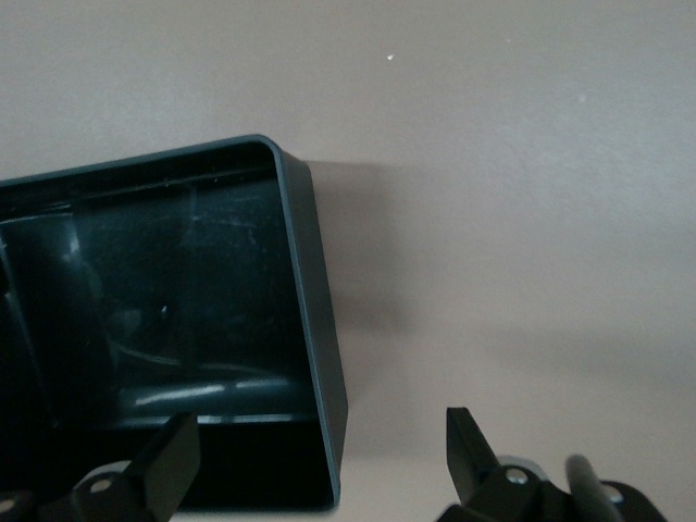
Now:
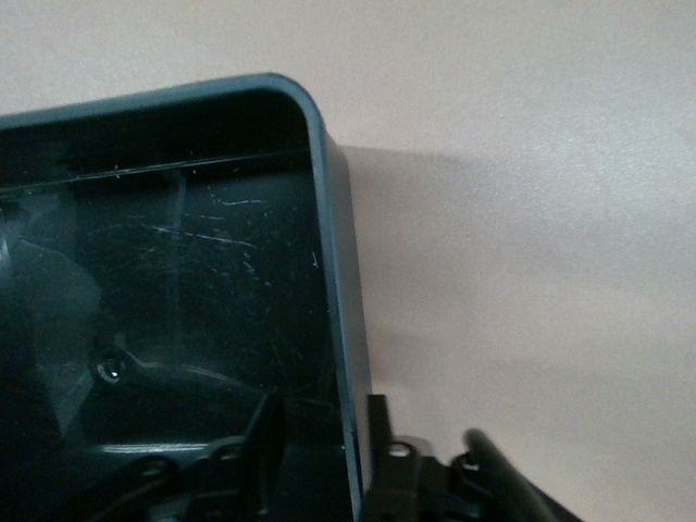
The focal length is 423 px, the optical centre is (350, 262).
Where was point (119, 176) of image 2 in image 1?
[167, 185]
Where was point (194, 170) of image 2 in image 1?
[215, 179]
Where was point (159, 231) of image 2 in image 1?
[193, 219]
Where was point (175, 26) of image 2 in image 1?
[202, 91]
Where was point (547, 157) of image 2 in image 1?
[439, 167]
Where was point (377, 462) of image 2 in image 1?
on the gripper
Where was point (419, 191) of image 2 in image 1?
[360, 192]
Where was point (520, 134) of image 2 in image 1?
[421, 153]
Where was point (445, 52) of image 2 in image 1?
[372, 104]
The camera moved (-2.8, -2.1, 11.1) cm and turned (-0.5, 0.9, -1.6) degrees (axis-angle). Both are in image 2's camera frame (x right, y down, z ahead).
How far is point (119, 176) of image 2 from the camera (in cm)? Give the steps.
In image 1: (167, 185)
Lens distortion: small
Corrected for the turn = (167, 185) rotated by (0.5, -0.9, 1.6) degrees = (161, 175)
Parallax in x = 161 - 119 = 42 px
Pixels from centre = 161 - 350 = -189 px
Depth = (focal length · move right - pixels from centre · move ahead) / parallax = (423 · (-2.8) - (-189) · 11.1) / 42 = (-1184.4 - (-2097.9)) / 42 = 913.5 / 42 = 21.8 cm
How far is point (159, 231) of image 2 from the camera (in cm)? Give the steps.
In image 1: (193, 219)
Lens distortion: small
Corrected for the turn = (193, 219) rotated by (0.5, -0.9, 1.6) degrees = (187, 211)
Parallax in x = 187 - 159 = 28 px
Pixels from centre = 187 - 350 = -163 px
Depth = (focal length · move right - pixels from centre · move ahead) / parallax = (423 · (-2.8) - (-163) · 11.1) / 28 = (-1184.4 - (-1809.3)) / 28 = 624.9 / 28 = 22.3 cm
